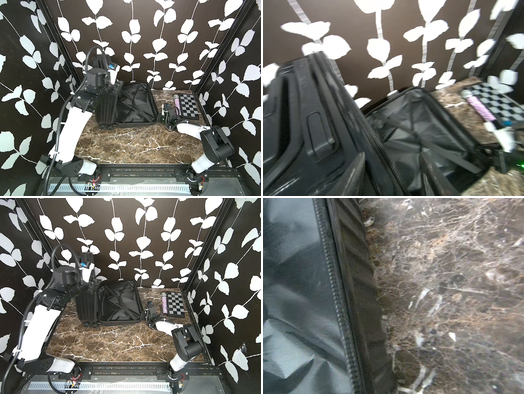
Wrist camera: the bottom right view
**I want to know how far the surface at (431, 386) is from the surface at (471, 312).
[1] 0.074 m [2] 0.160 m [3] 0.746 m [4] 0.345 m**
1

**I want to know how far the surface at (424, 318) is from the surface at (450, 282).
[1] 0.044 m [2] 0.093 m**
1

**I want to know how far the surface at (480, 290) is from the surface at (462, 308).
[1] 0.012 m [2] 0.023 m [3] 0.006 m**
2

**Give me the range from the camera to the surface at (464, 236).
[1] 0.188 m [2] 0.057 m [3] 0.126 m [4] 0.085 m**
1

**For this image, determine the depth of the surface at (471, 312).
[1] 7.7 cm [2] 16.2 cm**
2

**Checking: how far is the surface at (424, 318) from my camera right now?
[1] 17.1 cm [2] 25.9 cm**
1

